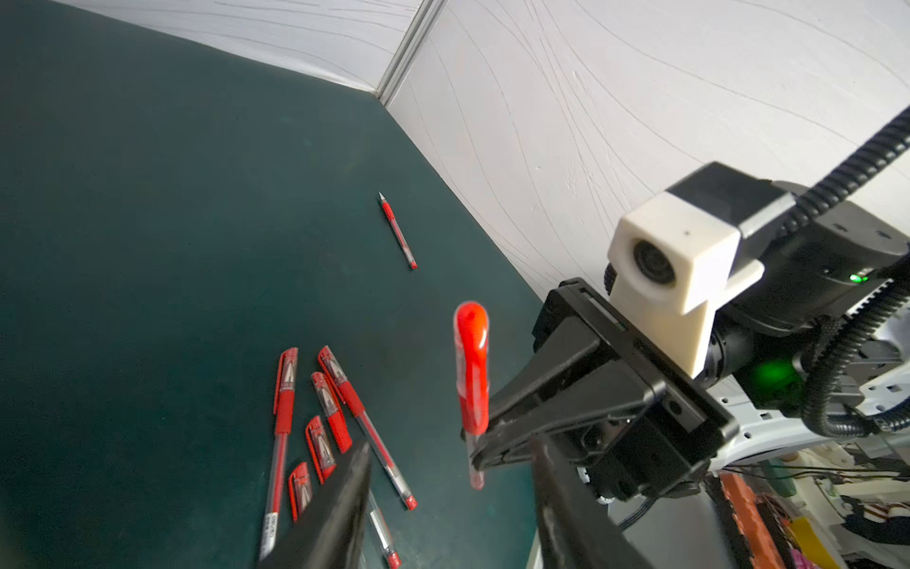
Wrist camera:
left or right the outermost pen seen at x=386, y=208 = Left.
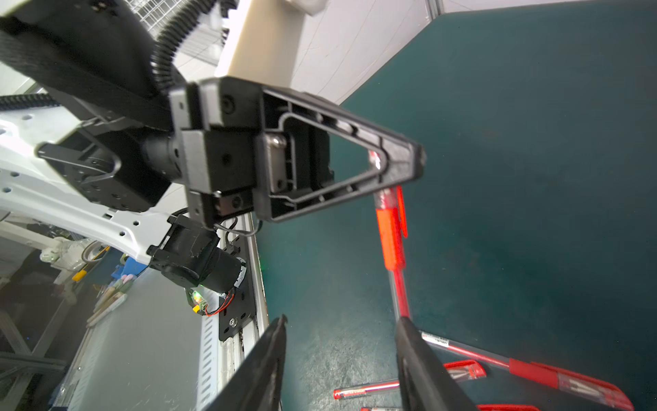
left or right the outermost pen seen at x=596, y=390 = Right.
